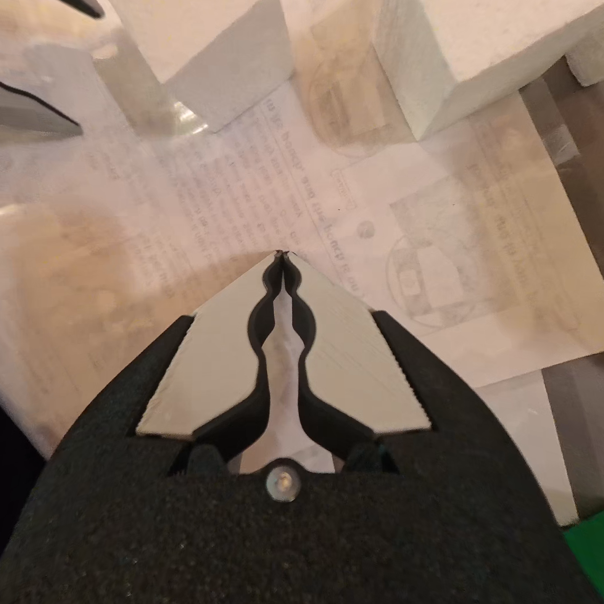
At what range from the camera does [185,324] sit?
9.0 cm

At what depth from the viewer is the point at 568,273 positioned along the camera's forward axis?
0.139 m

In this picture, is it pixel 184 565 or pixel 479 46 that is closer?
pixel 184 565

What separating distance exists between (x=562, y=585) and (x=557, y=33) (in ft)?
0.408

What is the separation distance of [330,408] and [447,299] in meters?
0.100

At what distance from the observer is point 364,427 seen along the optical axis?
0.219 ft

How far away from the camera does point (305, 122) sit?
0.139 metres

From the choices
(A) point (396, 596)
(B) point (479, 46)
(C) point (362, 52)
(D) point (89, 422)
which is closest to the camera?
(A) point (396, 596)

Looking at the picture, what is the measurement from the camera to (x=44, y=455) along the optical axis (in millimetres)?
170

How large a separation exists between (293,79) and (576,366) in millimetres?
182

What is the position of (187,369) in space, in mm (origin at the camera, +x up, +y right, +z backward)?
(-17, -29, -77)

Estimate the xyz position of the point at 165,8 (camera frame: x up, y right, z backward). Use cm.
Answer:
(9.6, -4.5, -9.3)

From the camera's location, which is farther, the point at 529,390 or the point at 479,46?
the point at 529,390

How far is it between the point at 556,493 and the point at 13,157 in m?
0.317

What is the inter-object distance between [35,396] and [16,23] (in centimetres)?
19.5

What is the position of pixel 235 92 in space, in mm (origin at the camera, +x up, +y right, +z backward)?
(88, -28, -122)

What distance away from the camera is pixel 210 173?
0.480 feet

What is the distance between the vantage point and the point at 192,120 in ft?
0.470

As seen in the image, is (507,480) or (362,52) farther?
(362,52)

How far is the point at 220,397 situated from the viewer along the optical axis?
70mm

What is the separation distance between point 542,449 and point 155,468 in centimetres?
17.2

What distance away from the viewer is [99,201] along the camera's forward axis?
0.151 metres

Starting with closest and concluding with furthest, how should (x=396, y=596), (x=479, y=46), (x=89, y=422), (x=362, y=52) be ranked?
(x=396, y=596) → (x=89, y=422) → (x=479, y=46) → (x=362, y=52)
